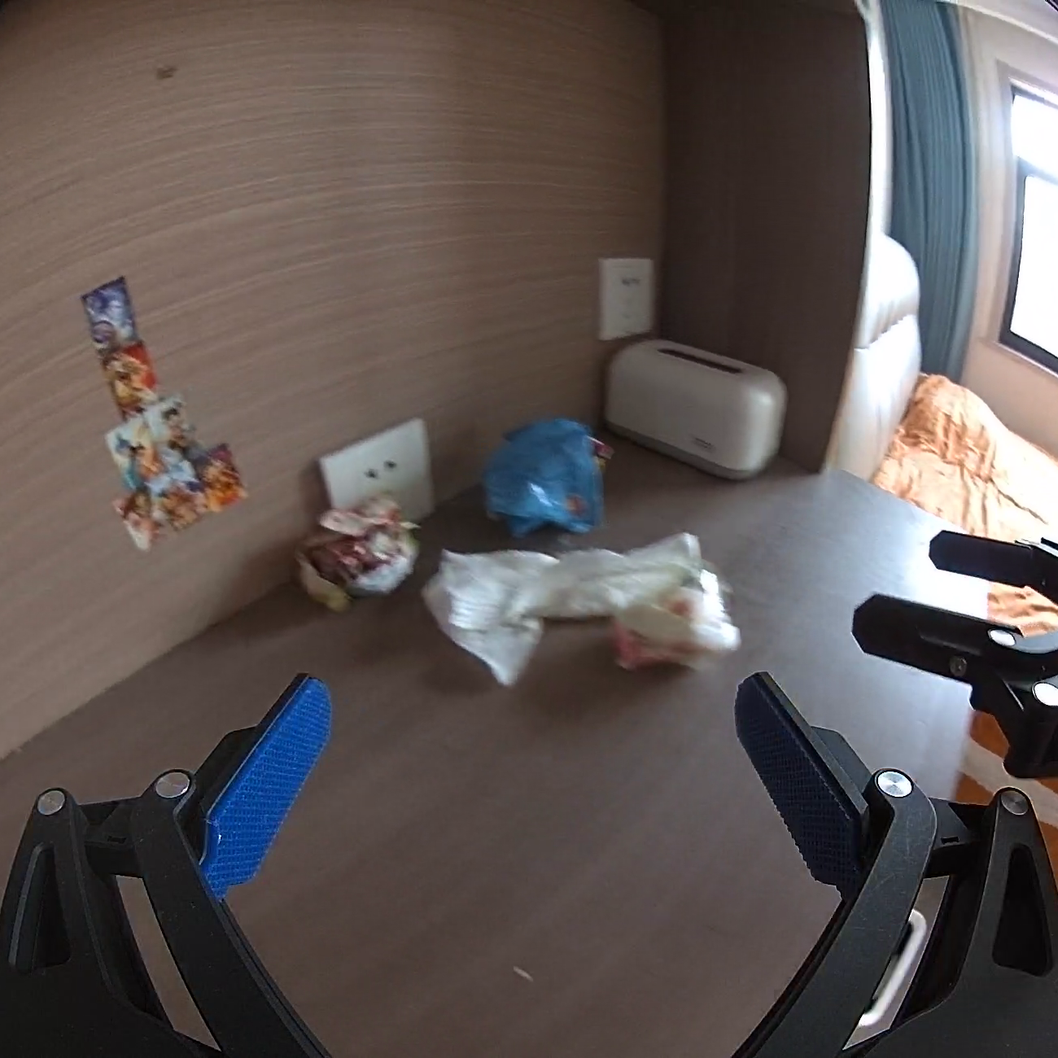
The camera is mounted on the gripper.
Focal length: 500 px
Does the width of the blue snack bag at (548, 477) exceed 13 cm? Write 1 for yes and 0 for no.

0

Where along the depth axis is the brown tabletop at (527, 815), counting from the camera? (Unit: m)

0.212 m

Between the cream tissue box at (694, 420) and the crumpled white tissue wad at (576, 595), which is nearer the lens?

the crumpled white tissue wad

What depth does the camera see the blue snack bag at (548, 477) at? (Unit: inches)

13.3 in

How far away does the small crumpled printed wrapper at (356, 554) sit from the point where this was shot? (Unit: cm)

30.2 cm

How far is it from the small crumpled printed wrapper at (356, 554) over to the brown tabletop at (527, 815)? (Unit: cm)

18.5 cm

